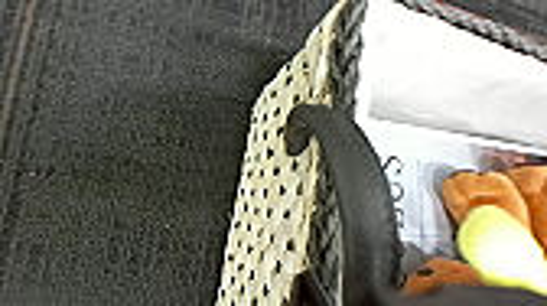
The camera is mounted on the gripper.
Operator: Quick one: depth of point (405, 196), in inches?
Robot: Point (405, 196) sits about 8.7 in away.
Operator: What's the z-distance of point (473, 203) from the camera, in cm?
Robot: 21.2 cm from the camera.
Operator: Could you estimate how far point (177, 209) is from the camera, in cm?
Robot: It's about 26.9 cm away.
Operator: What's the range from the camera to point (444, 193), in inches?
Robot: That's 8.8 in.
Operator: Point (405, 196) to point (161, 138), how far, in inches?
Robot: I get 8.5 in.
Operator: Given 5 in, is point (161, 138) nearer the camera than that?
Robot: Nope
